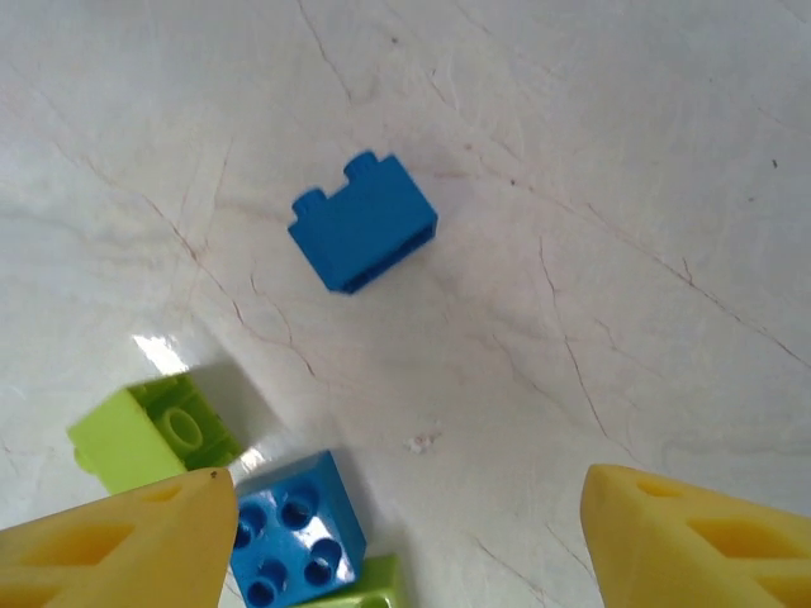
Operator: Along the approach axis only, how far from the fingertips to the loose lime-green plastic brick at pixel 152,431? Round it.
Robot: Roughly 1 inch.
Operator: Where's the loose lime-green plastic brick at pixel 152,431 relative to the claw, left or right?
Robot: Left.
